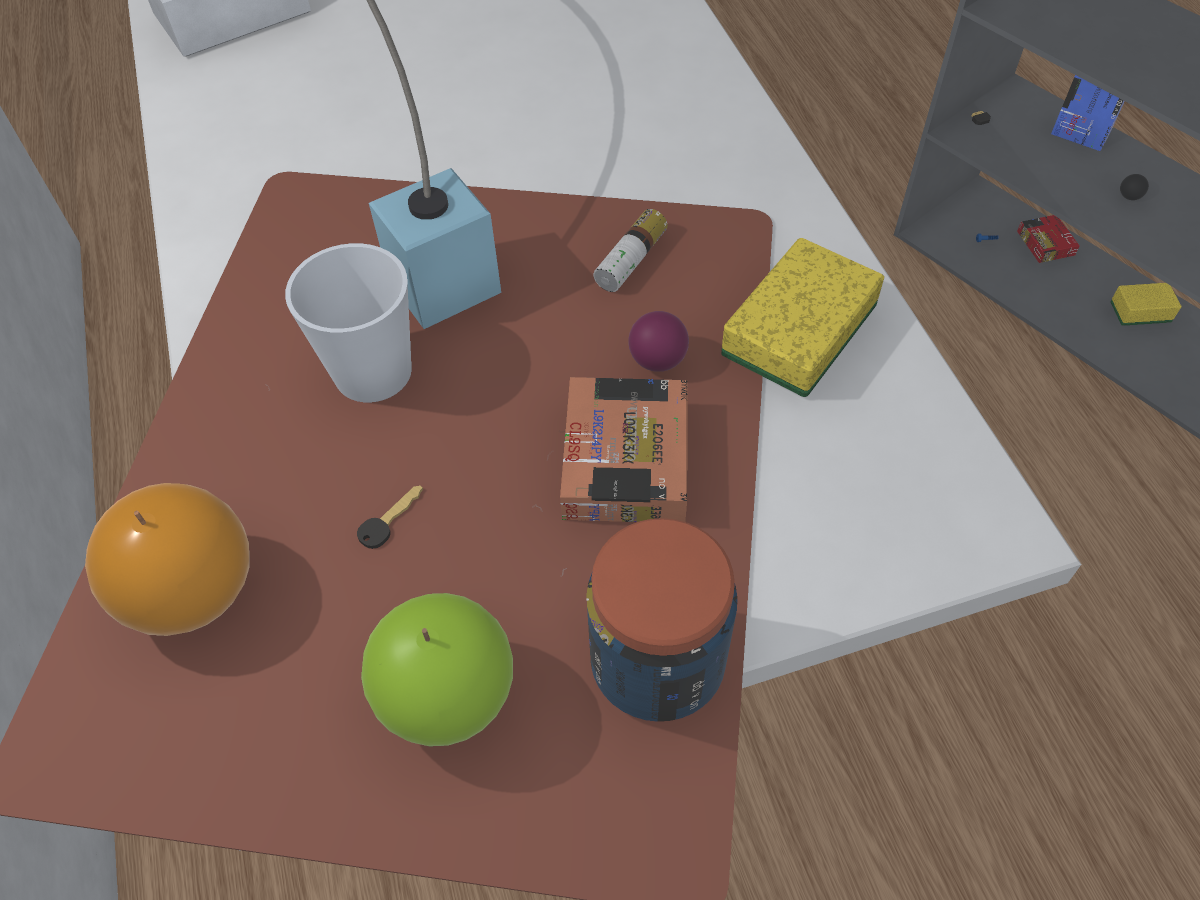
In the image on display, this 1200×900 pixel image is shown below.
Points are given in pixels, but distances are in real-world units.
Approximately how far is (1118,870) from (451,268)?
1145 mm

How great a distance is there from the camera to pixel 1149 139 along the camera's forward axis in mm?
2072

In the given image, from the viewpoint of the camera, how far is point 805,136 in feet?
6.881

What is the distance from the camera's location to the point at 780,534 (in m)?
0.635

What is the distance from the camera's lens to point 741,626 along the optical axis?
0.598m

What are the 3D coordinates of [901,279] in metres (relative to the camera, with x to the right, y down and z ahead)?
(0.535, -0.303, 1.872)

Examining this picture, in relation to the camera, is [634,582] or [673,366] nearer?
[634,582]

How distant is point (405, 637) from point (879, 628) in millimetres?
267

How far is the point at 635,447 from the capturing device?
63.7 centimetres

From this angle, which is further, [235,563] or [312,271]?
[312,271]

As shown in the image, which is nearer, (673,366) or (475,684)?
(475,684)

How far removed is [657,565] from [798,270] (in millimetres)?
291

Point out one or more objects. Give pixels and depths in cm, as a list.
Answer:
- jar (660, 618): 49.4 cm
- cup (352, 301): 69.1 cm

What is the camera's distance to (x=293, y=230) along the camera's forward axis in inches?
31.06

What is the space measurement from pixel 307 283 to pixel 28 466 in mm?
949

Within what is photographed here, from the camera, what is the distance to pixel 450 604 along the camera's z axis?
0.536m

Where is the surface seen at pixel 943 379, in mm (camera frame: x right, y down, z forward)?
(228, -47, 700)

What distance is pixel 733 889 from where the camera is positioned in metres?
1.295
